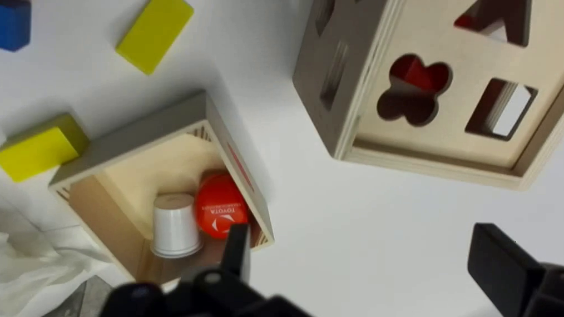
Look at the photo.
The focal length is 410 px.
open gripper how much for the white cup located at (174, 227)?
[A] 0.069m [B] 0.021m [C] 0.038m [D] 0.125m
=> C
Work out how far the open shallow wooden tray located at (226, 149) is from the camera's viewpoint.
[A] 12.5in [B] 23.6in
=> A
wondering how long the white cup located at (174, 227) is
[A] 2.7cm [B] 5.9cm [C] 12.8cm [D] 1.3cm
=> B
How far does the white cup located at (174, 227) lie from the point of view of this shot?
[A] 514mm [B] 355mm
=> B
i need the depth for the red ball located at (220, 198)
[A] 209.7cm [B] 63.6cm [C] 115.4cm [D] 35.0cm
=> D
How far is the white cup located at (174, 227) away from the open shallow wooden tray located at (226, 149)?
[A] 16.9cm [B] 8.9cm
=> B
